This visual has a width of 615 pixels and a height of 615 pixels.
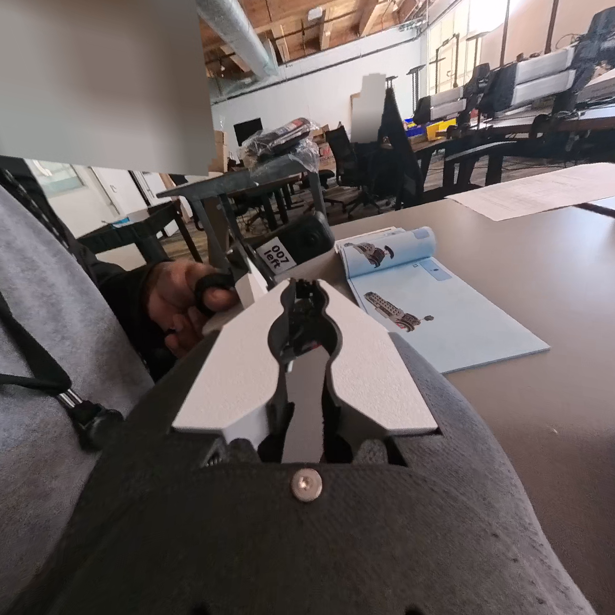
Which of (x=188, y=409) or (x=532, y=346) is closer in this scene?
(x=188, y=409)

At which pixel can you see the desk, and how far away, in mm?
(515, 399), 182 mm

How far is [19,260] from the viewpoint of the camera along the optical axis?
0.681 ft

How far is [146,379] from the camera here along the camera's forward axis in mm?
292

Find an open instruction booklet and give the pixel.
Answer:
(432, 319)

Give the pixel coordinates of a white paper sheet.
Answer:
(539, 193)

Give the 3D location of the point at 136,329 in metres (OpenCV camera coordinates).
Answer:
(-0.190, 0.024, 0.287)

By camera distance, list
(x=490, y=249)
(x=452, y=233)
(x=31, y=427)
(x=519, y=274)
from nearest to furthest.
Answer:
(x=31, y=427) → (x=519, y=274) → (x=490, y=249) → (x=452, y=233)

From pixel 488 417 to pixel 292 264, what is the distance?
22.0 centimetres

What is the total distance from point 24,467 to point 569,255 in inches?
20.92

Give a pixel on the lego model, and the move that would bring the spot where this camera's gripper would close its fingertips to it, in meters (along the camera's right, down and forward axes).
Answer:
(301,319), offset (-0.002, 0.021, -0.010)

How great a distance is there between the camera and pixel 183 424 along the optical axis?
0.064m

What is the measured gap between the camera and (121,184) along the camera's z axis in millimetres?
4037

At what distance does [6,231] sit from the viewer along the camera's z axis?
0.680ft

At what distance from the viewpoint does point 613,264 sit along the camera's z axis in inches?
10.53

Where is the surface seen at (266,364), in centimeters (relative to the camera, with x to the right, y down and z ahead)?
(-1.3, 1.8, 8.2)

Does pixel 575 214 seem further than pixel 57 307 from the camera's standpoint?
Yes

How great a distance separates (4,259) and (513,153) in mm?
1676

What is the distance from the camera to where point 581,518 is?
0.127 meters

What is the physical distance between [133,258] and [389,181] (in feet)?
11.385

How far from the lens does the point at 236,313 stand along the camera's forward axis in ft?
0.622
